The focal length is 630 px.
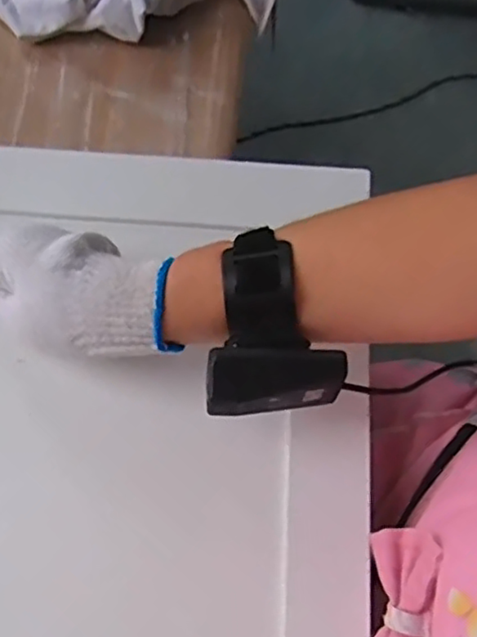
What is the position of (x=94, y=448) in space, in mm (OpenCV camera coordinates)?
(-89, 81, 374)

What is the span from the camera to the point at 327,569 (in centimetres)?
36.5

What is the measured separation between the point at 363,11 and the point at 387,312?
1.39m

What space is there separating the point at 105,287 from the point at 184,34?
9.96 inches

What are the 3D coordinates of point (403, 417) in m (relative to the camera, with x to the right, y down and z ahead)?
(0.117, 0.074, 0.463)

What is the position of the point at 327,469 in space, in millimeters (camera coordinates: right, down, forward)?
(56, 97, 395)

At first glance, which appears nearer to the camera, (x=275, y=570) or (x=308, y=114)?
(x=275, y=570)

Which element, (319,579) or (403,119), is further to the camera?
(403,119)

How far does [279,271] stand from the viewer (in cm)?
32.6

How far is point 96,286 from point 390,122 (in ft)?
4.14

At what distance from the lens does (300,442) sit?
1.315 ft

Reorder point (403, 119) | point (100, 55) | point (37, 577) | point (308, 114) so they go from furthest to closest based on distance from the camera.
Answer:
point (308, 114) → point (403, 119) → point (100, 55) → point (37, 577)

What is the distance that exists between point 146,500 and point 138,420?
0.05 meters

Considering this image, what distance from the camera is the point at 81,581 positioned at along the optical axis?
13.83 inches

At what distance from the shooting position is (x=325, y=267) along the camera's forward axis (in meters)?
0.32

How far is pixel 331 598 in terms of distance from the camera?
35.8 centimetres

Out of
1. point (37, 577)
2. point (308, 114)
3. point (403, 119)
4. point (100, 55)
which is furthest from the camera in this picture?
point (308, 114)

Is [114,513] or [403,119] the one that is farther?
[403,119]

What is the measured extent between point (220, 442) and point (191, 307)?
8.7 centimetres

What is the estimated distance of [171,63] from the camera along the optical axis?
0.49 meters

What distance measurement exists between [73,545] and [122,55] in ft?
1.15

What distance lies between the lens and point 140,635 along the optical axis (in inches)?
13.52

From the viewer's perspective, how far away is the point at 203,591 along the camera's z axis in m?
0.36
